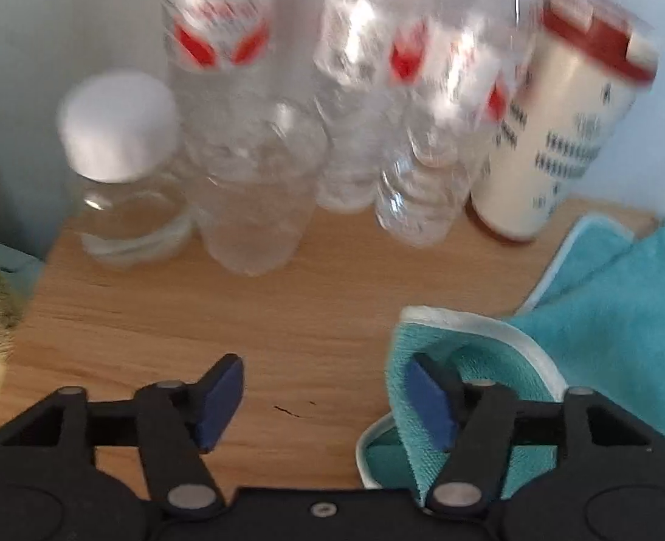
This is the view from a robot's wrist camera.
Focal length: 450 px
Input: So which is further, the towel at (648, 322) or the spot at pixel (285, 423)?
Output: the towel at (648, 322)
Input: Is the spot at pixel (306, 111) in front of the spot at pixel (421, 238), as seen from the camera?
Output: yes
Input: Which object lies further away from the lens, the spot at pixel (471, 177) or the spot at pixel (111, 421)?
Output: the spot at pixel (471, 177)
Input: Depth to the spot at pixel (507, 121), please.
Output: 0.283 m
Input: Work out how far the spot at pixel (554, 317) is from the camera's viewpoint.
Output: 0.304 m
Input: How much distance lies between the spot at pixel (285, 423) and the towel at (648, 322), point to point?
Output: 0.304 m
